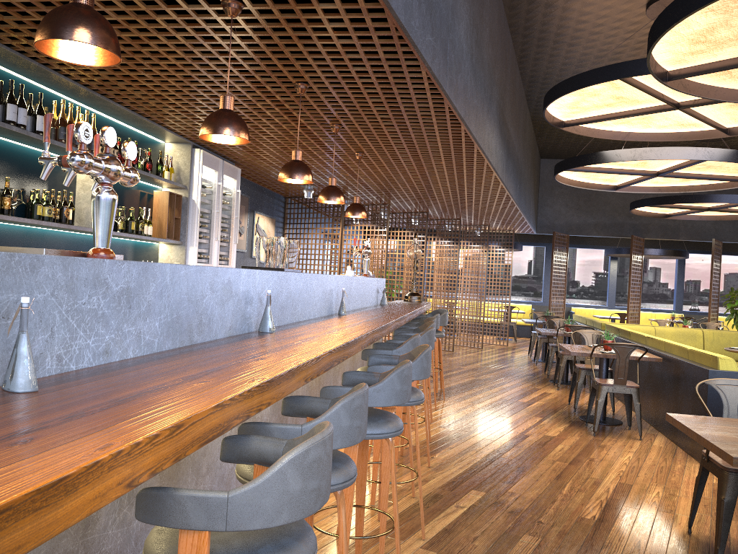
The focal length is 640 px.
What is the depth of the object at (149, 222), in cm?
615.7
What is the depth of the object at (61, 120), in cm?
468.2
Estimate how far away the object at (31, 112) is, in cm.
449.5
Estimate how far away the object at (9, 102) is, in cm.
417.4
